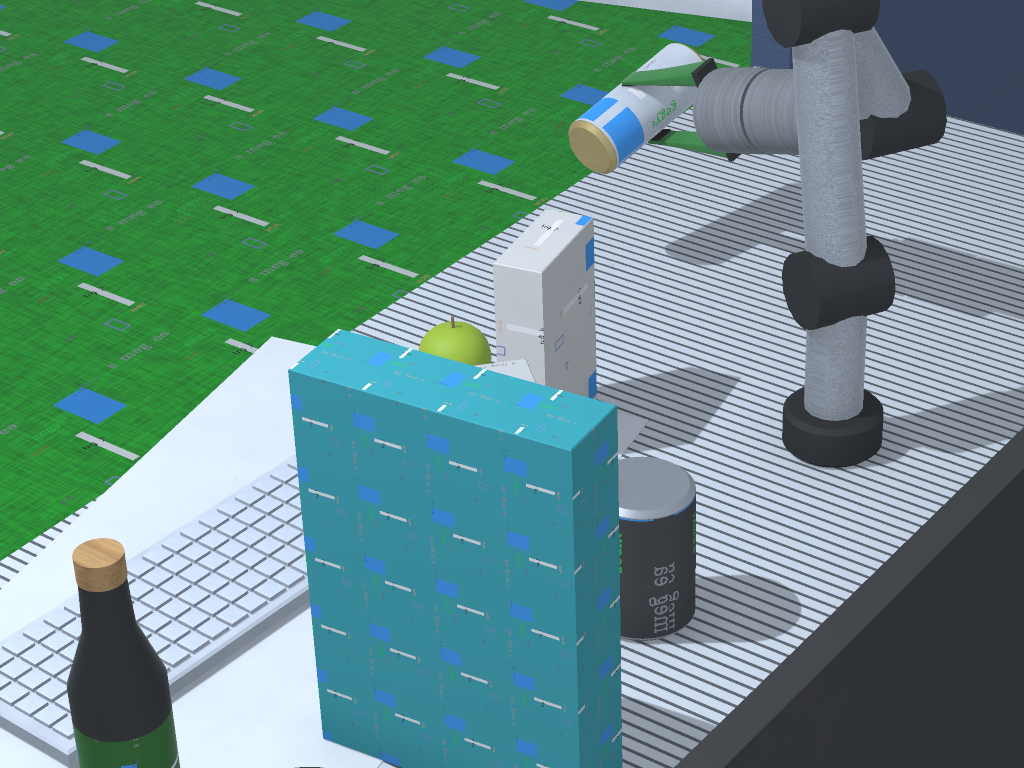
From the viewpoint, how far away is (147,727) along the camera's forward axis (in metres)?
1.470

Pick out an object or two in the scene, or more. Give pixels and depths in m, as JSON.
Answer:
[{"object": "can", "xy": [631, 114], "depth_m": 2.081}]

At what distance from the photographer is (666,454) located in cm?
192.1

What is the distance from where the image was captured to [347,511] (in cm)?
152.4

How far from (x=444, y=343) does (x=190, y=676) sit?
1.326 feet

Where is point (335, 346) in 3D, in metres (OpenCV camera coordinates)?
(-0.108, -0.023, 1.511)

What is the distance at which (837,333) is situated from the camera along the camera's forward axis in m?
1.849

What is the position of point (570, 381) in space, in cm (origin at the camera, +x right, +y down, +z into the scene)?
(4.5, -0.2, 192.0)

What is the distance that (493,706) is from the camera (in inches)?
60.61

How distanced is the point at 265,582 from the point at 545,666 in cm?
33.3

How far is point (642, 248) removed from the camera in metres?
2.208

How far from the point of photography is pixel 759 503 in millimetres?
1860

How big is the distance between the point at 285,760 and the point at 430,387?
1.011 ft

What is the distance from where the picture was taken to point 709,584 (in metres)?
1.775

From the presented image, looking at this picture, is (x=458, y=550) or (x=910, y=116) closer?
(x=458, y=550)

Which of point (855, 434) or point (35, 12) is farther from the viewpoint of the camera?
point (35, 12)

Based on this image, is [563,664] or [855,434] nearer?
[563,664]

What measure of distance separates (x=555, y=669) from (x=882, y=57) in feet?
1.903
